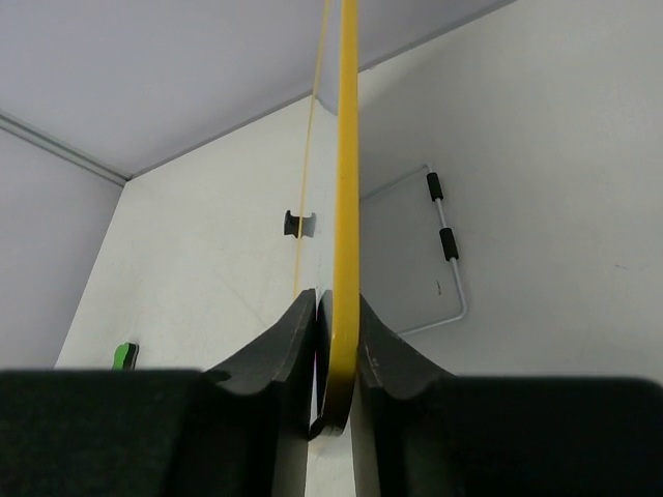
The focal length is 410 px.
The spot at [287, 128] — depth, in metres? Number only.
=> 0.57
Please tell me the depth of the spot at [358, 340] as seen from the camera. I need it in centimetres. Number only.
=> 10
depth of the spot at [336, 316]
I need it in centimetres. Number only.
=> 10
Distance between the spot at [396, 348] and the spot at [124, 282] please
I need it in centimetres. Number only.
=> 75
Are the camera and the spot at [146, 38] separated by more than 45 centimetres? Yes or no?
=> yes
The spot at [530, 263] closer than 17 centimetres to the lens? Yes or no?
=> no
